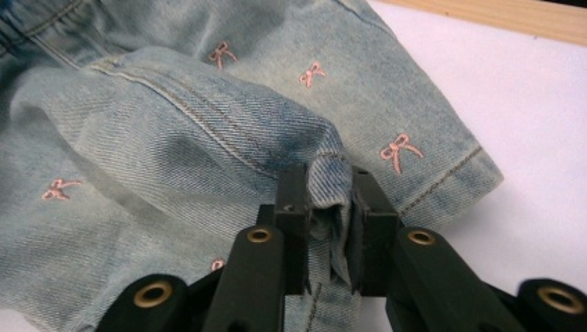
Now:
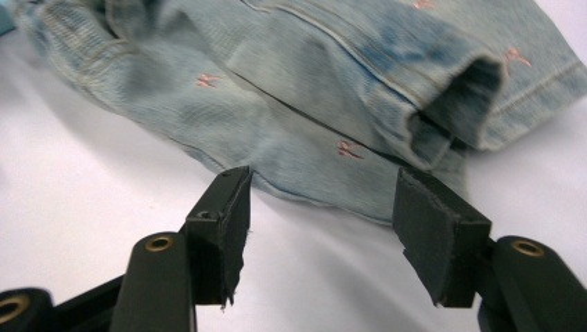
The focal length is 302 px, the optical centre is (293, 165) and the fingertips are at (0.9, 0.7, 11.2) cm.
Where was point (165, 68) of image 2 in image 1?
[10, 175]
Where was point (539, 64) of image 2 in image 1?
[431, 155]
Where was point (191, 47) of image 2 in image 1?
[50, 142]
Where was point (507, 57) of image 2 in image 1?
[398, 146]
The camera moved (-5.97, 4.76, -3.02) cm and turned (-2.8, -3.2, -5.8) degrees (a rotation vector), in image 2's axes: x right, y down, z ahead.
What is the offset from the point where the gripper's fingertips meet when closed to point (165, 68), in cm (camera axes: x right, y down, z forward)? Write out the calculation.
In image 1: (10, 175)
Lens distortion: small
Without the rotation = (10, 175) rotated by (2.8, 3.2, 5.8) degrees = (41, 134)
Shift in x = 41 - 165 = -124 px
Pixels from centre = 41 - 293 = -252 px
Depth = (focal length × move right - pixels from centre × move ahead) / shift = (302 × (-5.97) - (-252) × (-3.02)) / (-124) = (-1802.94 - 761.04) / (-124) = -2563.98 / (-124) = 20.7 cm
Right of the camera = (x - centre x) × depth / focal length = (165 - 293) × 20.7 / 302 = -8.8 cm
Down from the camera = (y - centre y) × depth / focal length = (68 - 165) × 20.7 / 302 = -6.6 cm
Offset = (right, down, depth) - fingertips = (-8.8, -6.6, 20.7) - (0.9, 0.7, 11.2) = (-9.7, -7.3, 9.5) cm
Would the fingertips close on that exact spot? no
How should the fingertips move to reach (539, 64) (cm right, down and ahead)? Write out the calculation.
In image 1: (431, 155)
Lens distortion: small
Without the rotation = (431, 155) rotated by (2.8, 3.2, 5.8) degrees = (453, 155)
Shift in y = 155 - 64 = 91 px
Pixels from centre = 155 - 165 = -10 px
Depth = (focal length × move down - pixels from centre × move ahead) / shift = (302 × 4.76 - (-10) × (-3.02)) / 91 = (1437.52 - 30.2) / 91 = 1407.32 / 91 = 15.5 cm
Right of the camera ≈ 12.8 cm
Down from the camera ≈ -5.3 cm
Offset = (right, down, depth) - fingertips = (12.8, -5.3, 15.5) - (0.9, 0.7, 11.2) = (11.9, -6.0, 4.3) cm
Would the fingertips close on that exact spot? no
